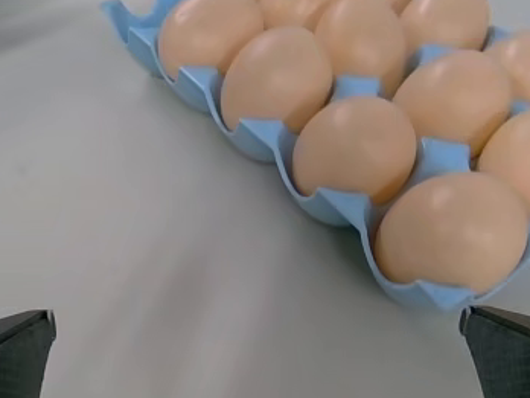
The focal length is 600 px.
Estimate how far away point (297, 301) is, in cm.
21.4
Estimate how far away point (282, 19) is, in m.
0.28
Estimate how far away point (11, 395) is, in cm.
8.3
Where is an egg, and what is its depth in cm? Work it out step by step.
Pixel: (454, 229)
Edge pixels: (383, 220), (526, 239)
Size in pixels = √((526 - 383)² + (239 - 220)²) = 144 px
Real size ≈ 4.4 cm
Distance = focal length × real size / size in pixels = 600 × 4.4 / 144 = 18.3 cm
